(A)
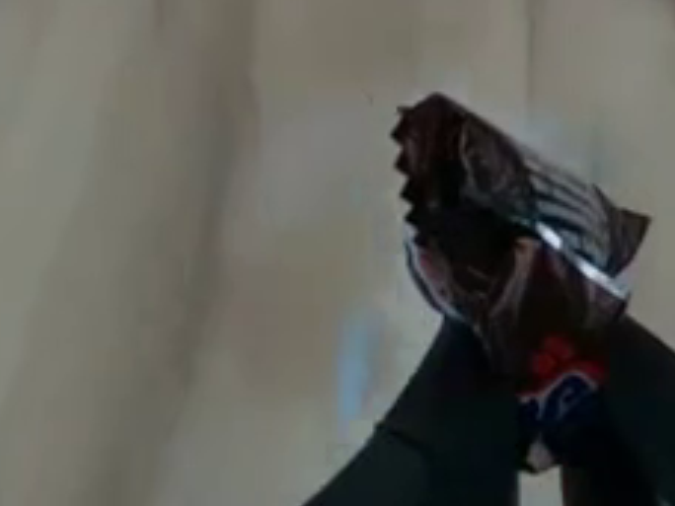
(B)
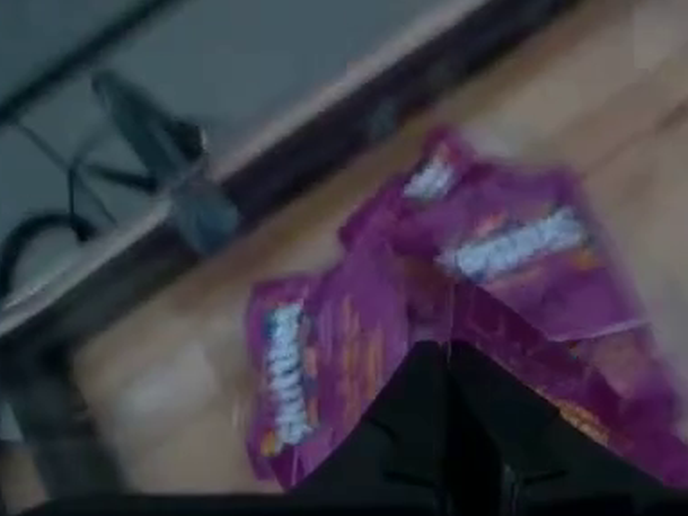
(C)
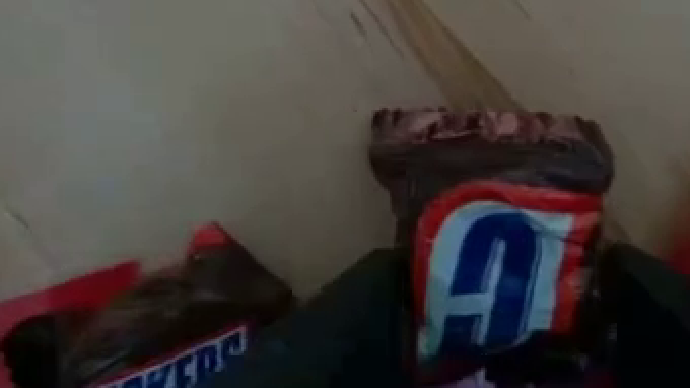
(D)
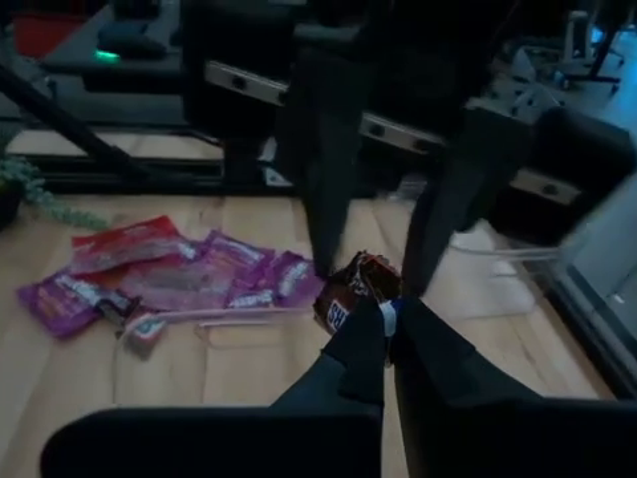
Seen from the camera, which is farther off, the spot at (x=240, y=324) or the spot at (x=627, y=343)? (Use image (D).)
The spot at (x=627, y=343).
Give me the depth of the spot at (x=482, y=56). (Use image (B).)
256mm.
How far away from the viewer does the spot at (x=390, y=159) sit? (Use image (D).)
196mm.
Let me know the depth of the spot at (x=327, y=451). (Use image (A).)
304mm.
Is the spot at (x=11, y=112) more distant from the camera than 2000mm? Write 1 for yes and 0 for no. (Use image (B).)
0
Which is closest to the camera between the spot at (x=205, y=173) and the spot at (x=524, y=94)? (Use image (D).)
The spot at (x=205, y=173).
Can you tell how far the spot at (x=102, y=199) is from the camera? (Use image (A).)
353mm.
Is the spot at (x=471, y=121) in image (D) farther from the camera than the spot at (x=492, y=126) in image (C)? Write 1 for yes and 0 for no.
1
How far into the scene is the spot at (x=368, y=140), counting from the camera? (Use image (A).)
369mm.
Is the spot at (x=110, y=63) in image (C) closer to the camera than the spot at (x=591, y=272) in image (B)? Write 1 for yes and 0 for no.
1
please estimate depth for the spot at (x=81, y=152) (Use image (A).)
364mm.
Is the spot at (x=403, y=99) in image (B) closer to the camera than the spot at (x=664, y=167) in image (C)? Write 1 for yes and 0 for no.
0
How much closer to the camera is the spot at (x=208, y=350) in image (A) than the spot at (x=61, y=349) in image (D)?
76mm.
